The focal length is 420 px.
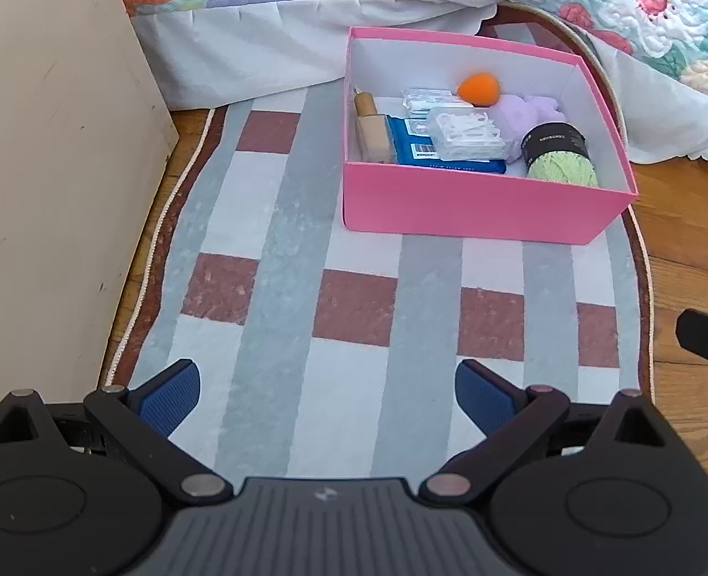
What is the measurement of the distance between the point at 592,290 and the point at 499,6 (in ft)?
1.233

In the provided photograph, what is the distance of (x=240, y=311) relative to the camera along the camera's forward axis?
38.3 centimetres

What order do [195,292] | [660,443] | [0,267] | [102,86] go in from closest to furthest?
[660,443] < [0,267] < [102,86] < [195,292]

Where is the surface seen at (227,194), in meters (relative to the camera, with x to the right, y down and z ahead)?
(-0.137, -0.101, 0.430)

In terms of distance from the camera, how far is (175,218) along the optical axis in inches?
16.43

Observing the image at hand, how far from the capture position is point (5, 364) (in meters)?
0.209

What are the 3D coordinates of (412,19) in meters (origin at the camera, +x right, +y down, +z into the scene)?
(0.082, -0.347, 0.459)

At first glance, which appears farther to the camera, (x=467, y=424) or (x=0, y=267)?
(x=467, y=424)

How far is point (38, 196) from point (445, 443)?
385mm

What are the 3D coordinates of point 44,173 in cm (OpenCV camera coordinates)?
(-22.4, -8.2, 23.3)

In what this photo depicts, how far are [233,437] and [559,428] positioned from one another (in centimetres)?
31.3

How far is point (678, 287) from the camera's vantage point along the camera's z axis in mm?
422

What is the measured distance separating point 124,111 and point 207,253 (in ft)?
0.551

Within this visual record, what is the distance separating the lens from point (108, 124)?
0.306 m

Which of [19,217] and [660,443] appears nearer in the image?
[660,443]

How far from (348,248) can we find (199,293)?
0.155 meters

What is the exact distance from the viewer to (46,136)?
22.7 centimetres

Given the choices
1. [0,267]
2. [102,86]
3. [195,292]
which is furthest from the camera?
[195,292]

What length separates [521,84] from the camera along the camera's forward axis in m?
0.449

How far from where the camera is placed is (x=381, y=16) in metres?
0.447

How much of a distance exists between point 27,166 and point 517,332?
0.442m

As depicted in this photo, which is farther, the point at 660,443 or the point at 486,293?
the point at 486,293

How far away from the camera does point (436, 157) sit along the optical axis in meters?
0.428
